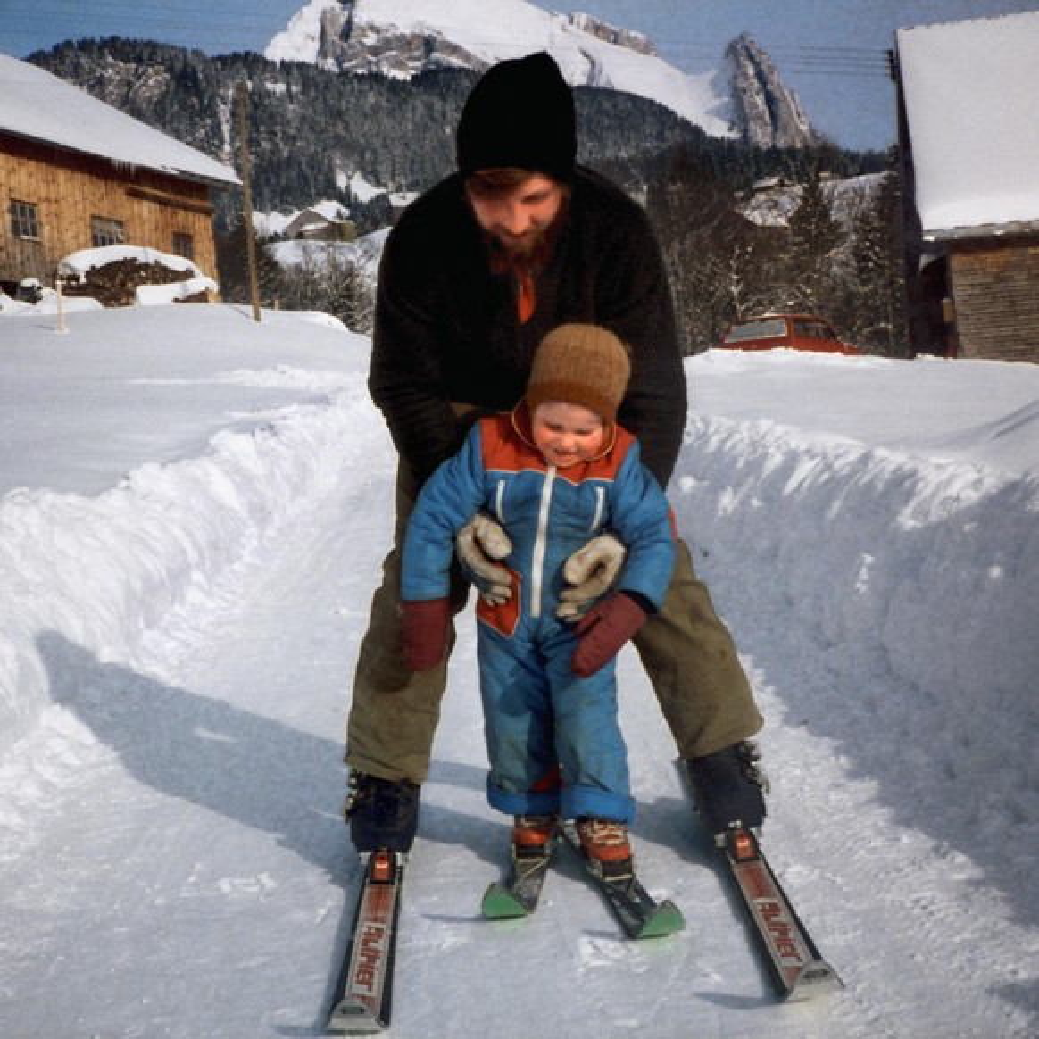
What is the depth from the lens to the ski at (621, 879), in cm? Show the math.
Edge pixels: (585, 820), (662, 937)
Actual size across the line of sight: about 34.3 cm
Apparent size = sqrt((662 - 585)^2 + (937 - 820)^2) = 140 px
Focal length: about 1000 px
Depth = focal length * actual size / apparent size = 1000 * 34.3 / 140 = 245.0 cm
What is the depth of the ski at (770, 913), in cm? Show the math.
Edge pixels: (731, 828), (814, 996)
Actual size across the line of sight: about 43.3 cm
Apparent size = sqrt((814 - 731)^2 + (996 - 828)^2) = 187 px
Depth = focal length * actual size / apparent size = 1000 * 43.3 / 187 = 231.6 cm
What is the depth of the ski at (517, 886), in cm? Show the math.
Edge pixels: (553, 842), (483, 919)
Actual size across the line of sight: about 26.7 cm
Apparent size = sqrt((553 - 483)^2 + (919 - 842)^2) = 104 px
Depth = focal length * actual size / apparent size = 1000 * 26.7 / 104 = 256.7 cm
